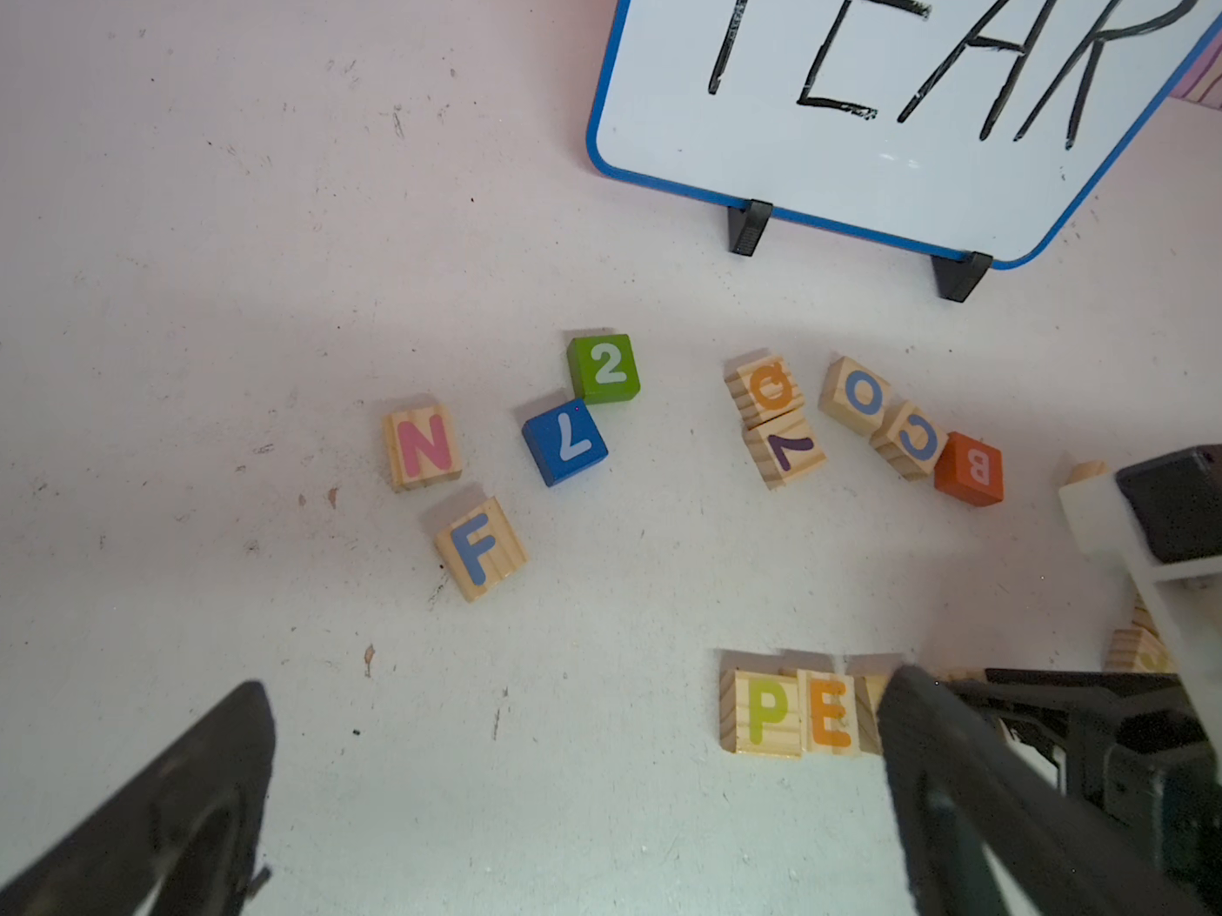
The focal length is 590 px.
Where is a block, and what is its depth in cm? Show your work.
Position in the image: (564, 443)
Endpoints: (533, 456), (596, 427)
Span in the image = √((596 - 533)² + (456 - 427)²) = 69 px
Real span ≈ 3.2 cm
Depth = focal length · real span / span in the image = 590 · 3.2 / 69 = 27.4 cm
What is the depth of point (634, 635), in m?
0.257
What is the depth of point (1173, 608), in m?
0.193
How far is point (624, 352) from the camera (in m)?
0.290
